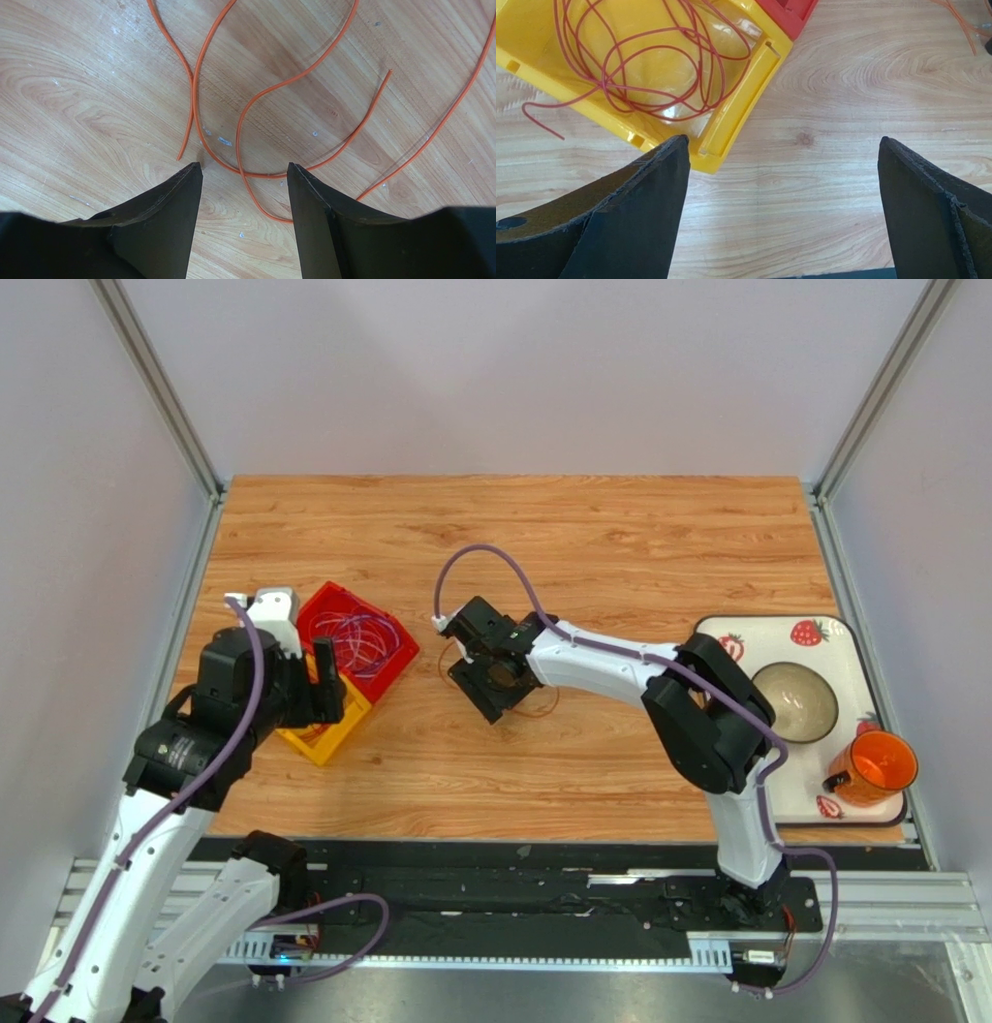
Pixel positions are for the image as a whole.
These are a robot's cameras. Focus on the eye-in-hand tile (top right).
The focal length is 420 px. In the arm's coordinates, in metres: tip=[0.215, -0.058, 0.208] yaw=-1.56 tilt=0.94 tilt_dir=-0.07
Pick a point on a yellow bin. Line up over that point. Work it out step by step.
Yellow bin: at (515, 14)
Going straight down, the gripper lands at: (755, 130)
Gap right in the picture ≈ -0.161 m
Gap up in the picture ≈ 0.075 m
Picture right, in the arm's axes = (cos(yaw), sin(yaw)) = (cos(-1.56), sin(-1.56)) = (0.011, -1.000)
Picture up, in the arm's axes = (-sin(yaw), cos(yaw)) = (1.000, 0.011)
Move = gap right × picture right + gap up × picture up = -0.161 × (0.011, -1.000) + 0.075 × (1.000, 0.011) = (0.073, 0.162) m
Goal = tip + move = (0.215, -0.058) + (0.073, 0.162) = (0.288, 0.104) m
Length of the move = √(0.073² + 0.162²) = 0.178 m
Lined up already (within 0.02 m)? 0.178 ≥ 0.02, so no
